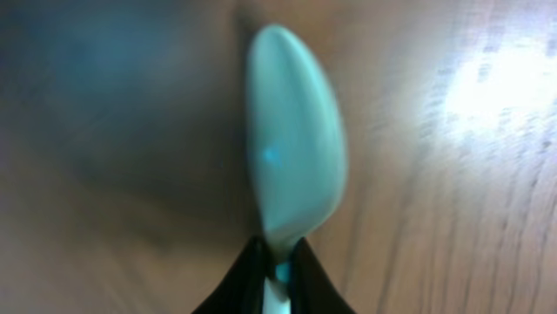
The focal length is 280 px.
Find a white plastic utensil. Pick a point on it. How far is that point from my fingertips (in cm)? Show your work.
Where the fingertips would meet: pixel (275, 259), depth ≈ 9.5 cm
White plastic utensil: pixel (297, 133), depth ≈ 8.4 cm
Forward = object depth - fingertip depth = 8.4 - 9.5 = -1.1 cm
Right of the fingertips ≈ 0.6 cm
Down from the fingertips ≈ -4.1 cm
Distance = √(forward² + right² + down²) = √((-1.1)² + 0.6² + (-4.1)²) = 4.3 cm
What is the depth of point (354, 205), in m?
0.094
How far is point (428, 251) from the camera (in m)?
0.099
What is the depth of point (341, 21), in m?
0.068
